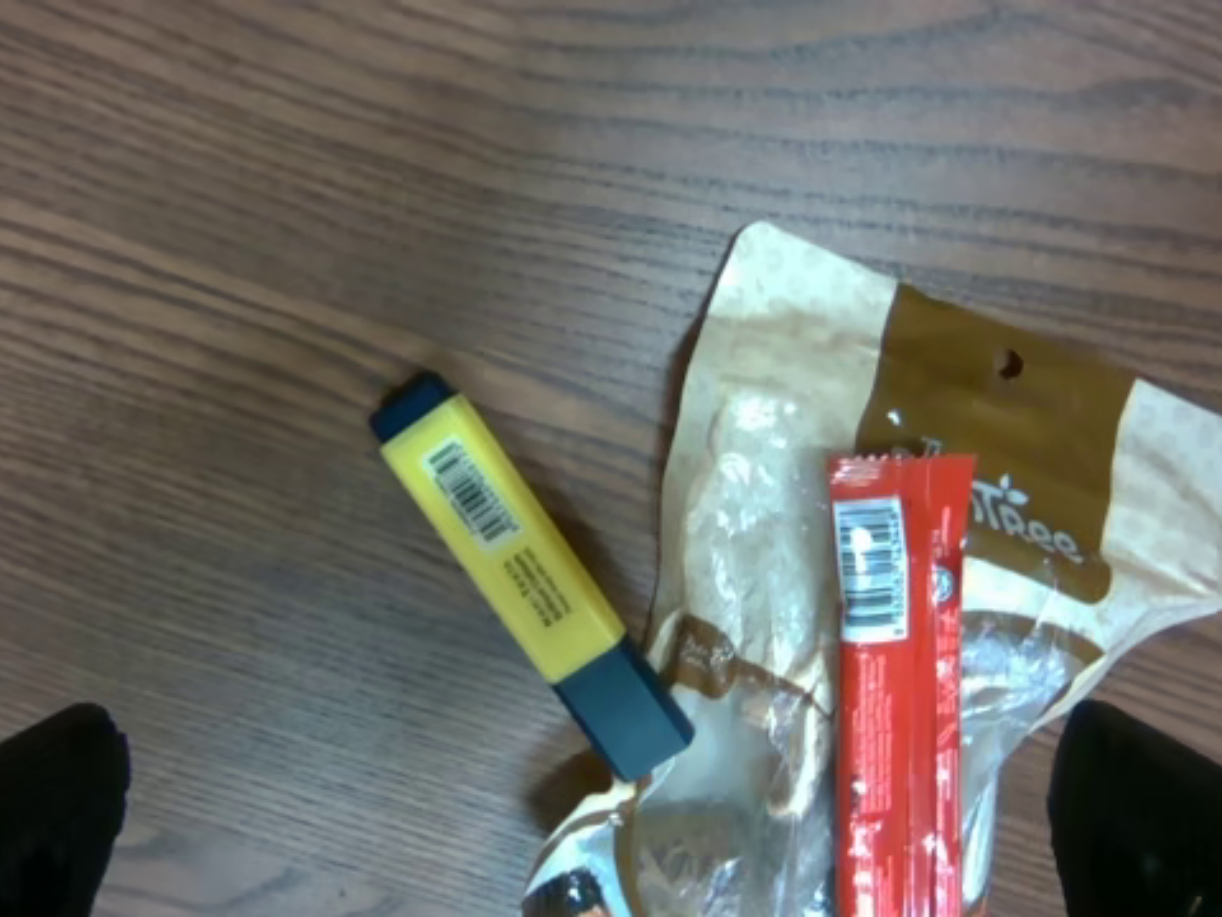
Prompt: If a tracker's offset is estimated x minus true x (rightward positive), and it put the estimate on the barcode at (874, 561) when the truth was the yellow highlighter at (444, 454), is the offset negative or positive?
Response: Positive.

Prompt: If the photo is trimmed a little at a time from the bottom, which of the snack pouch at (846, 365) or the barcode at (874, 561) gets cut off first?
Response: The barcode.

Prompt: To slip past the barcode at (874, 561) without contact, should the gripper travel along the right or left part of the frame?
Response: Left.

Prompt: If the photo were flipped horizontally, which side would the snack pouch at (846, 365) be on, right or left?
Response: Left.

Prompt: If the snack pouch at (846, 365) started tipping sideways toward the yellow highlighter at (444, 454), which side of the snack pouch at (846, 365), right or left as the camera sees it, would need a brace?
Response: Left.

